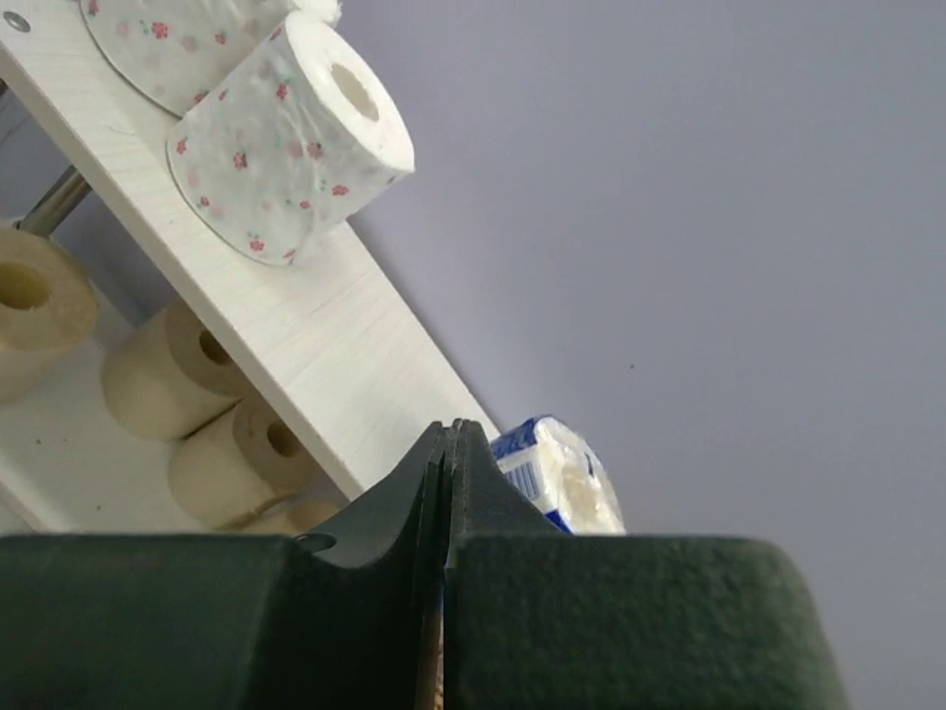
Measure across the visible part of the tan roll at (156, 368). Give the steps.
Physical size ≈ 10.4 cm
Edge pixels: (132, 338), (202, 425)
Size in the image = √((202 − 132)² + (425 − 338)²) = 112 px
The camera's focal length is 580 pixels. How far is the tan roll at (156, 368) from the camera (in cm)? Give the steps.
Depth = focal length × physical size ÷ size in the image = 580 × 10.4 ÷ 112 = 53.9 cm
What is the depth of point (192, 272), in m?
0.337
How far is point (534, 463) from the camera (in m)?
0.343
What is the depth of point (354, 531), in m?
0.079
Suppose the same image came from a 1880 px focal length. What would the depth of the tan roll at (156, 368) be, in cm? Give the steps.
Depth = focal length × physical size ÷ size in the image = 1880 × 10.4 ÷ 112 = 174.6 cm
